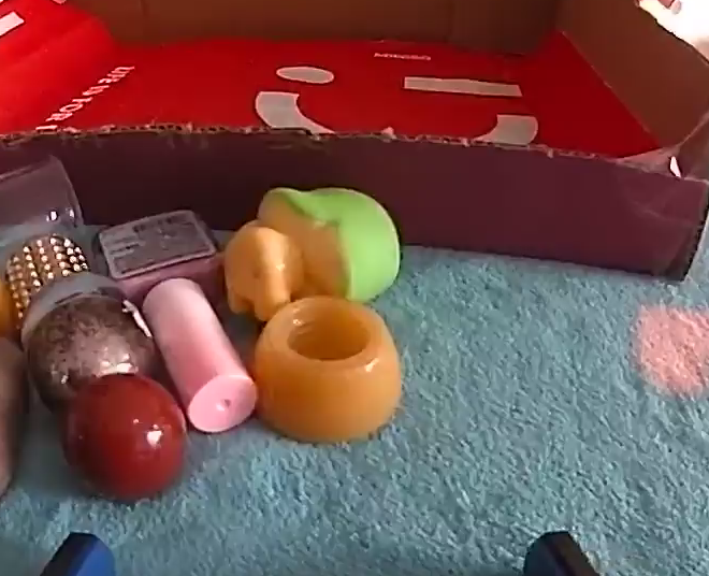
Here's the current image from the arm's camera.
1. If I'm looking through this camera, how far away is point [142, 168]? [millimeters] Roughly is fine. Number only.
199
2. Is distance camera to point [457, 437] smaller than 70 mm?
No
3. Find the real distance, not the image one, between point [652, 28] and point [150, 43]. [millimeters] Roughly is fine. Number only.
343
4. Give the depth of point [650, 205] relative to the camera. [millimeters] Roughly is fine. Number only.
188
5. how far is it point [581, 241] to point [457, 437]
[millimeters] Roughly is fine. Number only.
91
